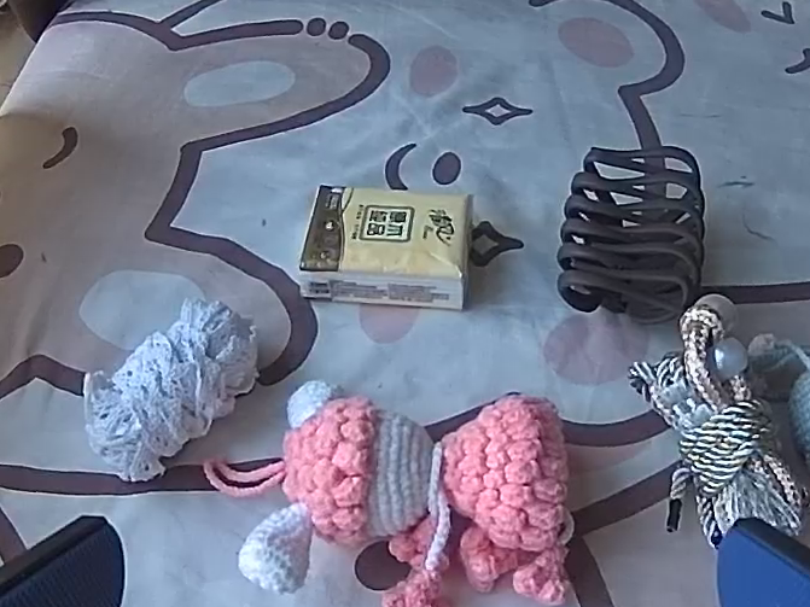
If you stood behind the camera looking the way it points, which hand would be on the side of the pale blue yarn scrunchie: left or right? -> left
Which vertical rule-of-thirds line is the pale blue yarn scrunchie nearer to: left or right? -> left
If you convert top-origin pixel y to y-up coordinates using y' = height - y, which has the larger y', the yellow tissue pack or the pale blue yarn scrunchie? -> the yellow tissue pack
